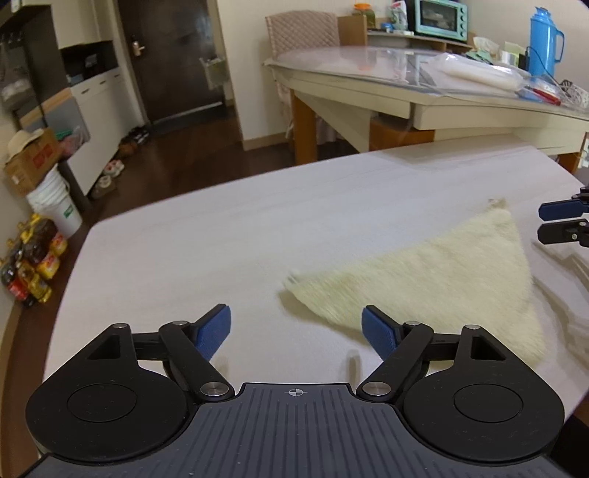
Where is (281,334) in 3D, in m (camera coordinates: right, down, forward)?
(-0.009, 0.065, 0.186)

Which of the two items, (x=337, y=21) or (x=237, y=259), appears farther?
(x=337, y=21)

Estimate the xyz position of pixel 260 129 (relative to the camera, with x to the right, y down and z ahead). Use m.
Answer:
(-0.232, -0.769, 1.770)

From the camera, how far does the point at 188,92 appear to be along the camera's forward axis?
2608 millimetres

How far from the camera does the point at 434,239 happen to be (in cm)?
21.3

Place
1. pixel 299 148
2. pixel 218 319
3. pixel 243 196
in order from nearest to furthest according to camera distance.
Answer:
1. pixel 218 319
2. pixel 243 196
3. pixel 299 148

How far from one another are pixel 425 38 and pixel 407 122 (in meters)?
1.45

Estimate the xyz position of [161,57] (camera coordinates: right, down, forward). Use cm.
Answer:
(-147.0, -203.4, 226.8)

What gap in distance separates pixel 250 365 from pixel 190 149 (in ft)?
7.21

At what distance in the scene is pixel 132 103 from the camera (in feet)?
7.96

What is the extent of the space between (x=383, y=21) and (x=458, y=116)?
5.199ft

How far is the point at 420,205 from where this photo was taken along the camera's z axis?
272 mm

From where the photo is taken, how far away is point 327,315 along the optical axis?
192 mm

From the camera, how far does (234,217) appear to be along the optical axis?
28.7 cm

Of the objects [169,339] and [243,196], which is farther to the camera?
[243,196]

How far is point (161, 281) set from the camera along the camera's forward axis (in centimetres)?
23.2

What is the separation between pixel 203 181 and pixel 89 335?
1561mm

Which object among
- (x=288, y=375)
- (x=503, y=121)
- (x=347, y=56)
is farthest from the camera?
(x=347, y=56)

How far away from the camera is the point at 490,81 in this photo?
36.6cm

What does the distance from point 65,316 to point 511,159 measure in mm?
648

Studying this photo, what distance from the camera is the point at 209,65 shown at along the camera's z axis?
2.04 meters

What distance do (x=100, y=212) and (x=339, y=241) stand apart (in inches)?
74.89

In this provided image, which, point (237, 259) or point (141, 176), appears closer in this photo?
point (237, 259)
